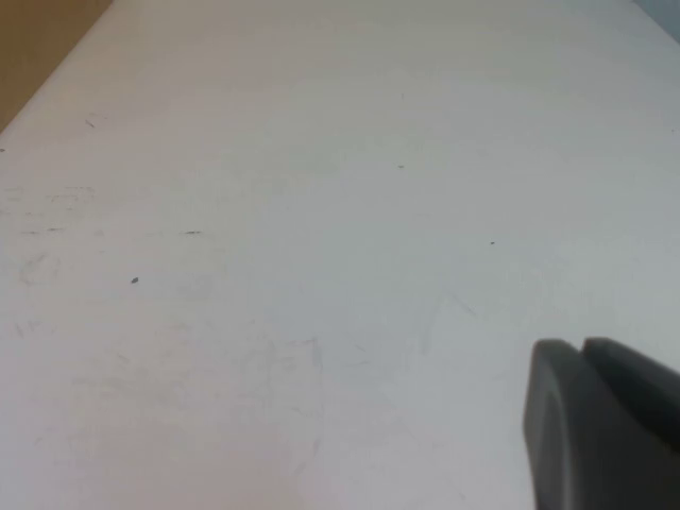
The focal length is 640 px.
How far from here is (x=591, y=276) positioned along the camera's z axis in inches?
12.88

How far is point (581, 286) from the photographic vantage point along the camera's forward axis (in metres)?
0.322

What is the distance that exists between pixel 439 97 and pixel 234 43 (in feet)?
0.645

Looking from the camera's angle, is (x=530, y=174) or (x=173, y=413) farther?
(x=530, y=174)

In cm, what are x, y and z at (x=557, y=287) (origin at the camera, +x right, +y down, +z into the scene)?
(11.2, 1.3, 32.1)

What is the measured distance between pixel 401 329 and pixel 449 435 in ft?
0.193

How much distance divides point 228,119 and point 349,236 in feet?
0.517

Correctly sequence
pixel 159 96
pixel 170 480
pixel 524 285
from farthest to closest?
pixel 159 96, pixel 524 285, pixel 170 480

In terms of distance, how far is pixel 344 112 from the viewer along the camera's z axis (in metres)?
0.465

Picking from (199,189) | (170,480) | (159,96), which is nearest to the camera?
(170,480)

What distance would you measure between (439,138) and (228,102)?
0.520 feet

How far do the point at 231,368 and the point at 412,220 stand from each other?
0.462 feet

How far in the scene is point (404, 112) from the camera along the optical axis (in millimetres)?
464

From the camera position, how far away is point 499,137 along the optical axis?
0.435 metres

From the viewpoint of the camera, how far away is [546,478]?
104mm

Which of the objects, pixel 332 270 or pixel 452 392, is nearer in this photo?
pixel 452 392

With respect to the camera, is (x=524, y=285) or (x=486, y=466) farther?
(x=524, y=285)

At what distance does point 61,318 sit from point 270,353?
0.103m

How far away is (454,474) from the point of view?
0.243 metres

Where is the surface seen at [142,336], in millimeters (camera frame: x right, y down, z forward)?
(-87, 34, 298)

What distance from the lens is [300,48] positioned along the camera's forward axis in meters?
0.553

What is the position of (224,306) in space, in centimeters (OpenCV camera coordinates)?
(-5.2, 2.2, 31.1)

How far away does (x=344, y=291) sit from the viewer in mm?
319
